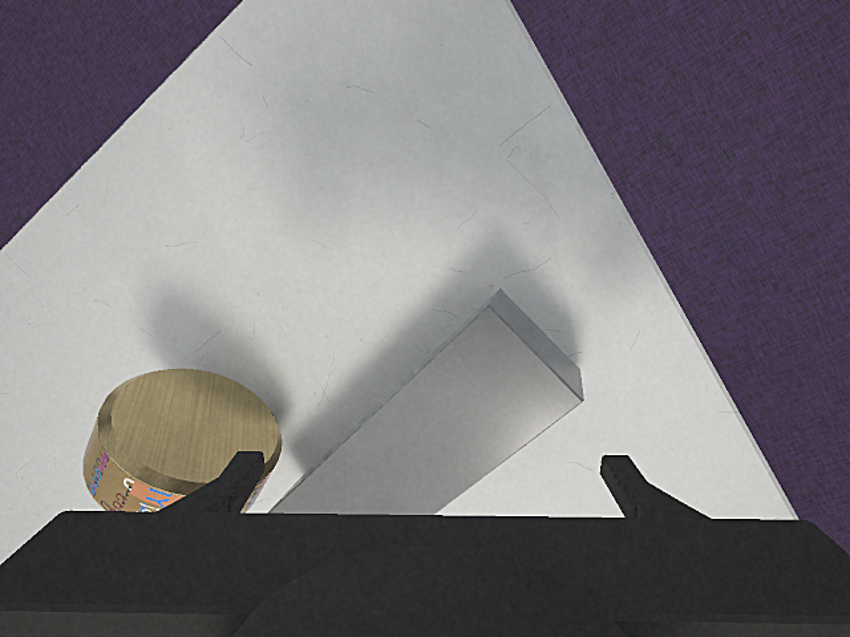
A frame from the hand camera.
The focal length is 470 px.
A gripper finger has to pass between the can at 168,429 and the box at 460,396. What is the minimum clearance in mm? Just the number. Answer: 8
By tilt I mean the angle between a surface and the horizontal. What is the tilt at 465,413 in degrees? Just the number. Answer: 0
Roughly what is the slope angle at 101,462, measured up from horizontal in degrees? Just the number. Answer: 19
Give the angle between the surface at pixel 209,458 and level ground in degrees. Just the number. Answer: 90
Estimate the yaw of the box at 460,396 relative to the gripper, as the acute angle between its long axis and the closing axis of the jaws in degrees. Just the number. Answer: 47
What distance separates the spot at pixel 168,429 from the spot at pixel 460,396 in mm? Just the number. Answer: 136
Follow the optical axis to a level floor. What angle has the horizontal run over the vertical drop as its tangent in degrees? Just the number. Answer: 21
